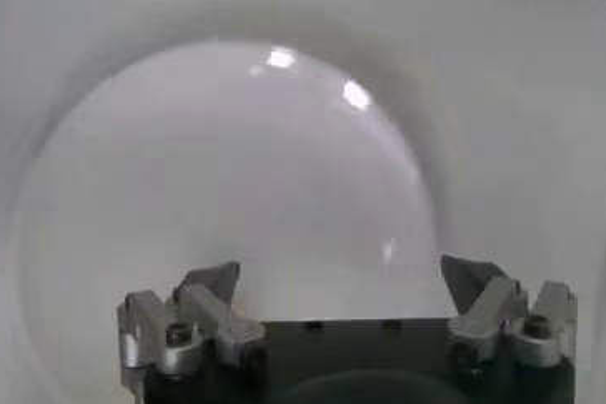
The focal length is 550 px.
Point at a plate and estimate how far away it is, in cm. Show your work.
Pixel: (207, 190)
Opposite edges: (25, 298), (404, 142)
Span in pixels = sqrt((404 - 25)^2 + (298 - 142)^2) = 410 px
Actual span ≈ 30.4 cm
Depth = focal length * actual span / span in pixels = 550 * 30.4 / 410 = 40.8 cm
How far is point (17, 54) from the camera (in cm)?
41.0
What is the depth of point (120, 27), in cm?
42.7
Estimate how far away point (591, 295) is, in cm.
49.8
